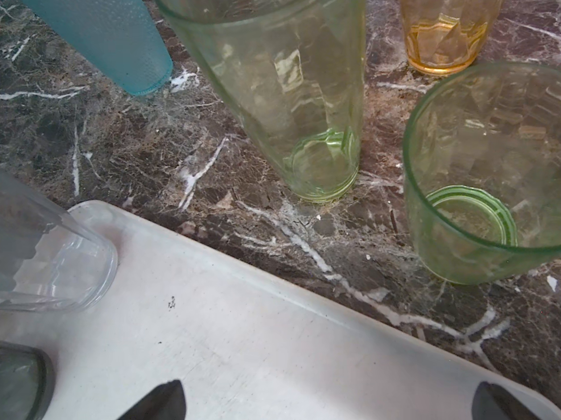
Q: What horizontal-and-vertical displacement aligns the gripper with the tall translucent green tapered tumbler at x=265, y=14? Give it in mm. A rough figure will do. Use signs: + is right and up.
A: -21, +102
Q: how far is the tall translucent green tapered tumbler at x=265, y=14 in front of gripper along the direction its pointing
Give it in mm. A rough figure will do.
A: 54
